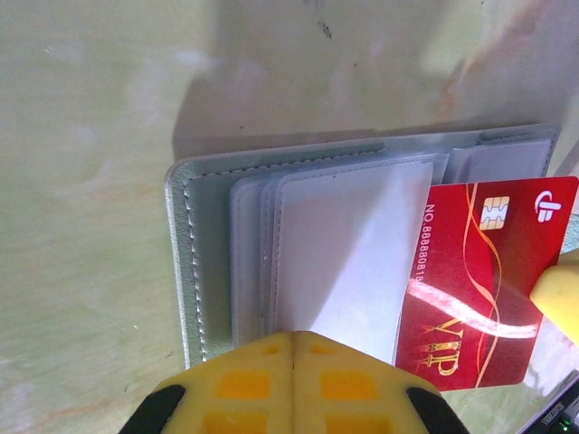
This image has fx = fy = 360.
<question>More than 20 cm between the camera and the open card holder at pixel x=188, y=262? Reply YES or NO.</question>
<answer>NO.</answer>
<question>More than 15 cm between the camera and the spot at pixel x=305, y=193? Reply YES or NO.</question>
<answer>NO.</answer>
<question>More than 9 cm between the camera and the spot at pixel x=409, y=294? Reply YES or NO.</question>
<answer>YES.</answer>
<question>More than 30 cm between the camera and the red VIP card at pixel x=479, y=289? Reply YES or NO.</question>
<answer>NO.</answer>
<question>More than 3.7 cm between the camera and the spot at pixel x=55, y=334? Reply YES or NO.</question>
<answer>YES.</answer>
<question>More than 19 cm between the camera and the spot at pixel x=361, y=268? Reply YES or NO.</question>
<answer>NO.</answer>
